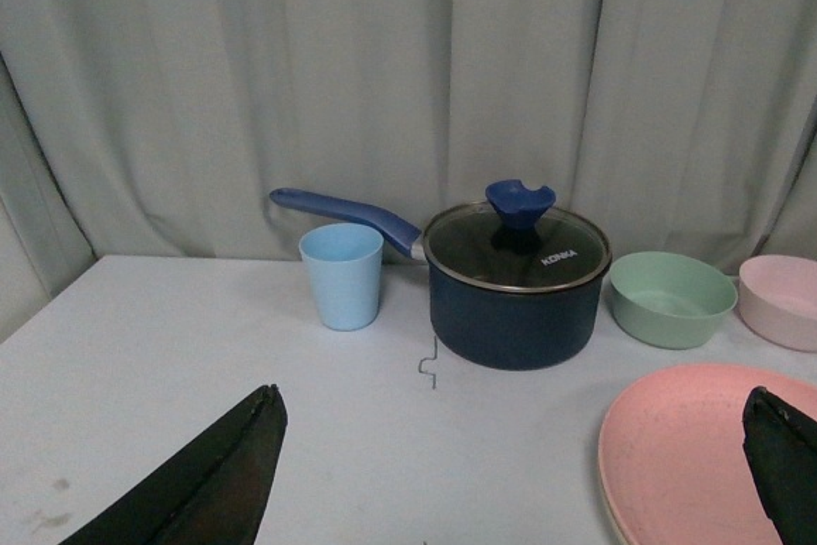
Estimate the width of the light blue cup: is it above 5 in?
No.
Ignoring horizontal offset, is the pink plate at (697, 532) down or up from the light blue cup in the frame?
Down.
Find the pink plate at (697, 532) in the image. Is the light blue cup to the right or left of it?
Left.
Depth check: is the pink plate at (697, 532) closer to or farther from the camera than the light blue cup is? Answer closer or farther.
Closer.
